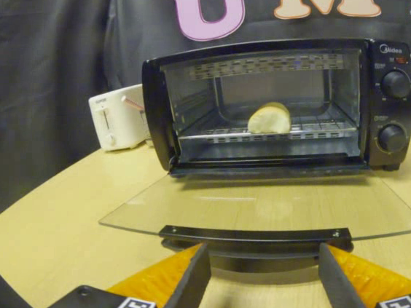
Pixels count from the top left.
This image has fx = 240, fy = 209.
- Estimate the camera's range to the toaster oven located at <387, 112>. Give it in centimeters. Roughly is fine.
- 21 cm.
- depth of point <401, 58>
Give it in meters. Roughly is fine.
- 0.18 m.
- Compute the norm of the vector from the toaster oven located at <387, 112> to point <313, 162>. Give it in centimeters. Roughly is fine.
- 12 cm.
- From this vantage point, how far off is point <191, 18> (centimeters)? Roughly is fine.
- 73 cm.
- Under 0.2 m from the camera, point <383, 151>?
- Nope.
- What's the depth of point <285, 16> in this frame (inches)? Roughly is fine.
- 24 in.
